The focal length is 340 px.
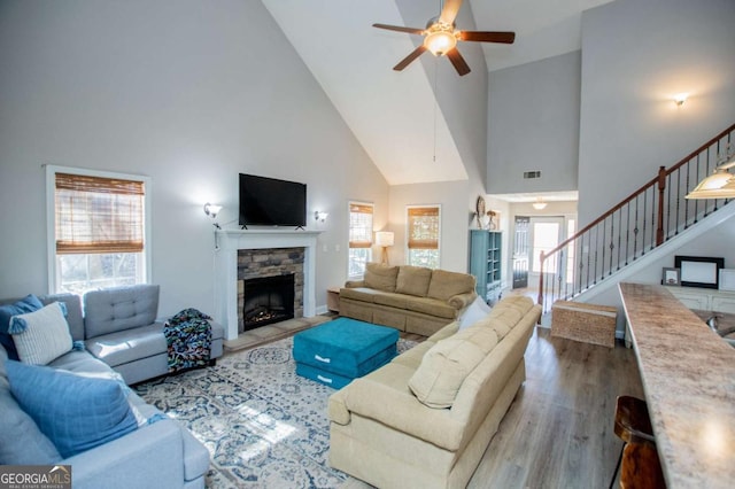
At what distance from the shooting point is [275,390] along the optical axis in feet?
10.9

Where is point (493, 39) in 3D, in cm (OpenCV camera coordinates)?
(133, -217, 357)

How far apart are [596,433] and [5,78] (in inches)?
234

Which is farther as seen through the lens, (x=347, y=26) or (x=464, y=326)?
(x=347, y=26)

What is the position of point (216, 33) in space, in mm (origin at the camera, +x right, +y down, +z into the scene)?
(-2029, -2832, 4539)

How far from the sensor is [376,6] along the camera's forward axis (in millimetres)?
4570

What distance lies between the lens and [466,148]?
6.70m

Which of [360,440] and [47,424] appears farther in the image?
[360,440]

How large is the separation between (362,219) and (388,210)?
0.93m

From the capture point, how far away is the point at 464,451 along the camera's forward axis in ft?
6.59

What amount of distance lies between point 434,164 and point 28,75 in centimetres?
577

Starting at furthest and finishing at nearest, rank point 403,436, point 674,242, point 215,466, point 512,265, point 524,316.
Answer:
1. point 512,265
2. point 674,242
3. point 524,316
4. point 215,466
5. point 403,436

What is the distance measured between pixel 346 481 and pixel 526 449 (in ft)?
4.46

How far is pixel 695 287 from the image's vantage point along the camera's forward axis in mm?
4348

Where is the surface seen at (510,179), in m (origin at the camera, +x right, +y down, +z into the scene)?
(3.19, -1.45, 7.55)

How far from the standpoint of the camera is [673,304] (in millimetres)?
2568

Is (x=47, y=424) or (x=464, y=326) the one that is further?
(x=464, y=326)

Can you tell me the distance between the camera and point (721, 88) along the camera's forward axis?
5152 millimetres

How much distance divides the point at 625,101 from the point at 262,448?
7.22m

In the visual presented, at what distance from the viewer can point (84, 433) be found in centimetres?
148

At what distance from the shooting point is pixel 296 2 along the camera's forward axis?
16.0 ft

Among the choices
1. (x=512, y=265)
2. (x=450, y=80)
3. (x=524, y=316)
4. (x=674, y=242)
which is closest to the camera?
(x=524, y=316)

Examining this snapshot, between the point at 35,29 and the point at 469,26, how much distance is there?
6.47 m
